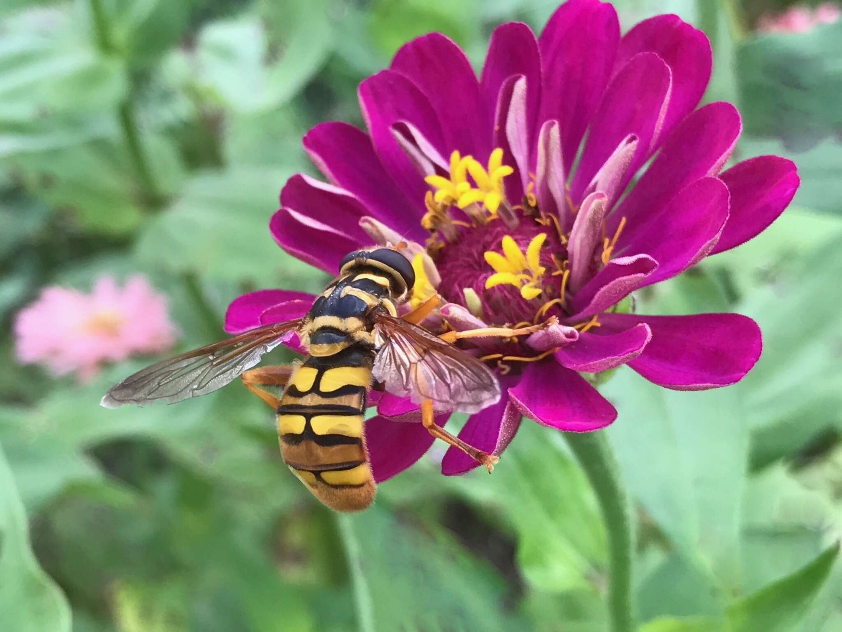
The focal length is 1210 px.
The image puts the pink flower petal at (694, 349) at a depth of 0.083 metres.
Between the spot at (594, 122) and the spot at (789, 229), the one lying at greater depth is the spot at (789, 229).
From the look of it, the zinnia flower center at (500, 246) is 0.099 metres from the camera.
